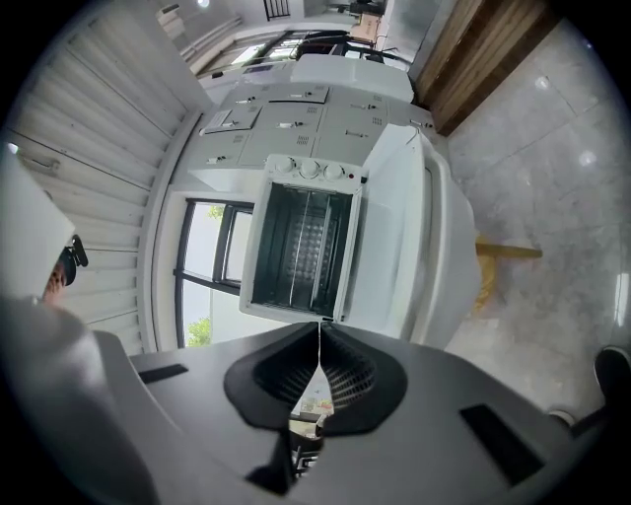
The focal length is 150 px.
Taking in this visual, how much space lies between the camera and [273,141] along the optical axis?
765 mm

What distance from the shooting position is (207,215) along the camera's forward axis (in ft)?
5.049

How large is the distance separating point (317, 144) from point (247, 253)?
0.780 m

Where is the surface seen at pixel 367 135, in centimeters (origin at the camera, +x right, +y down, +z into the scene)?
(29.7, -71.9, 76.5)

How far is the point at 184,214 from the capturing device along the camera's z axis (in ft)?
4.881

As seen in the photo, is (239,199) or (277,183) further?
(239,199)

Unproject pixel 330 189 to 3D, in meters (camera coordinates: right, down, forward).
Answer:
(0.028, -0.151, 0.348)

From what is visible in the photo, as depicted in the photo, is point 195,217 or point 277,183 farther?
point 195,217

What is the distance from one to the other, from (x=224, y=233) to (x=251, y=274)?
1.451 meters

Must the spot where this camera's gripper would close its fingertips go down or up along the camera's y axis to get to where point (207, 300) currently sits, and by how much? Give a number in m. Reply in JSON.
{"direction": "down", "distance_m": 0.527}

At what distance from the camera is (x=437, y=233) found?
0.447ft

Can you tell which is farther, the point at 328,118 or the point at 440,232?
the point at 328,118

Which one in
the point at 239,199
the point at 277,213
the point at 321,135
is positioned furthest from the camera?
the point at 239,199

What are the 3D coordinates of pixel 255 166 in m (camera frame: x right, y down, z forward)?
(-0.371, -0.498, 0.762)

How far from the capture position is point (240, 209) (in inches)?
58.01

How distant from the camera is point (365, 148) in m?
0.761

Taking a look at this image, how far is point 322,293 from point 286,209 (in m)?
0.239

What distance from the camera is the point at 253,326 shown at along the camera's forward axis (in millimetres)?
1449

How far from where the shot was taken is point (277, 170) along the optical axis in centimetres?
33.7

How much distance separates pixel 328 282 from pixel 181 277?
1990 millimetres

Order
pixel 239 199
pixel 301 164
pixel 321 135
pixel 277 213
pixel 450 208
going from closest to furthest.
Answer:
pixel 450 208
pixel 301 164
pixel 277 213
pixel 321 135
pixel 239 199

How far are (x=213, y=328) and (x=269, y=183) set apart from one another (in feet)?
6.387

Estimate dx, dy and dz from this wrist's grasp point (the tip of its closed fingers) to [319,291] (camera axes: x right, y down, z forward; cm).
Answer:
(0.8, 4.9, 26.4)

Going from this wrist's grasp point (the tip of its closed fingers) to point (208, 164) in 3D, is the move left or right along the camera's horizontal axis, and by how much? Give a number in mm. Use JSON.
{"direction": "left", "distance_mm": 727}

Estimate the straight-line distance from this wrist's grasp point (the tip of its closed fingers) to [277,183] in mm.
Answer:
349

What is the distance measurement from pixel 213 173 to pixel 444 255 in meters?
1.217

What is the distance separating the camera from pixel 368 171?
1.168 ft
